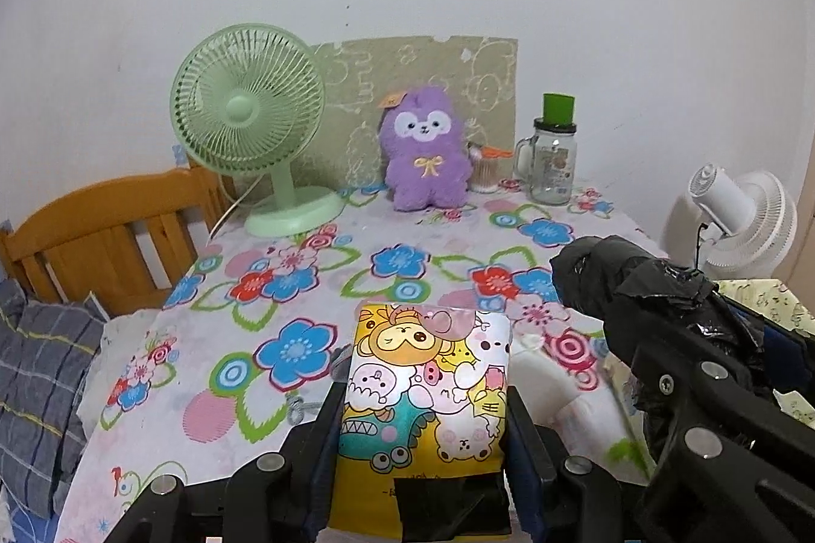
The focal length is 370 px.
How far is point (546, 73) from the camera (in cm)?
58.2
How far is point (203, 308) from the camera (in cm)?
40.1
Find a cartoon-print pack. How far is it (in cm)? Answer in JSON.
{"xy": [426, 406], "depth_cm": 10.1}
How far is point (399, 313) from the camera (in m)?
0.12
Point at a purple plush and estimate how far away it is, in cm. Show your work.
Location: (426, 153)
Opposite edges: (383, 155), (465, 144)
Size in the image = sqrt((465 - 383)^2 + (155 - 144)^2) = 83 px
Actual size: about 13.5 cm
Depth = focal length * actual size / size in the image = 370 * 13.5 / 83 = 60.2 cm
